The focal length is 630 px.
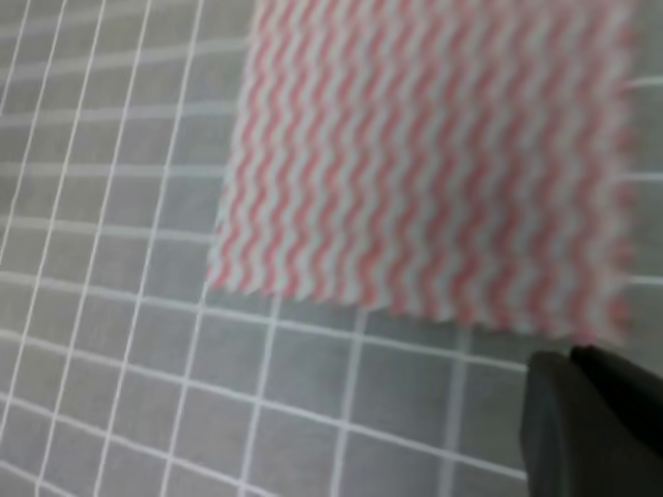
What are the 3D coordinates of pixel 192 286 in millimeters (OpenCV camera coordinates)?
(-69, 11, 339)

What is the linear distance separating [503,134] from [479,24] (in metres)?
0.055

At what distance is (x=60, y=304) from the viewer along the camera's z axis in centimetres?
39.4

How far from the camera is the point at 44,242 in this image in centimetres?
41.6

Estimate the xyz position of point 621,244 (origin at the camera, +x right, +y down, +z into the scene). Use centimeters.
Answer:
(10.9, -0.8, 23.1)

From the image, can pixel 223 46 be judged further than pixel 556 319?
Yes

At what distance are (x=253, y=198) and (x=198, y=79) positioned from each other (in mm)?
94

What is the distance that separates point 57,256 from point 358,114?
0.730ft

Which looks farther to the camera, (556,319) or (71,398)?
(71,398)

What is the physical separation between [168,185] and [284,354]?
132mm

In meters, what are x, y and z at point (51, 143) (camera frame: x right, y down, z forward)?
(-0.185, -0.084, 0.436)

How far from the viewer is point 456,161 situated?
272 mm

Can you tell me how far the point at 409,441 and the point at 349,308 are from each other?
6.3 cm

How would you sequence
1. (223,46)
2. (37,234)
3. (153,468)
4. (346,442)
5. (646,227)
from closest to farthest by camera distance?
(646,227) < (346,442) < (153,468) < (223,46) < (37,234)

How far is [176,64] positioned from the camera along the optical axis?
1.263 feet

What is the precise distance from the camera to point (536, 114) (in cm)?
25.8

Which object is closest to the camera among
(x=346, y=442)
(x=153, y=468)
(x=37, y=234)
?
(x=346, y=442)

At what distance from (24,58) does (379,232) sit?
34.6cm

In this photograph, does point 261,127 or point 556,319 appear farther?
point 261,127

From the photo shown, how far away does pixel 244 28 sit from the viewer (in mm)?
361

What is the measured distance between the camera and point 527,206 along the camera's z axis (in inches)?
9.89

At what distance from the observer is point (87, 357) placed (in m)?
0.370

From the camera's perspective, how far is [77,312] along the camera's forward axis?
384 mm
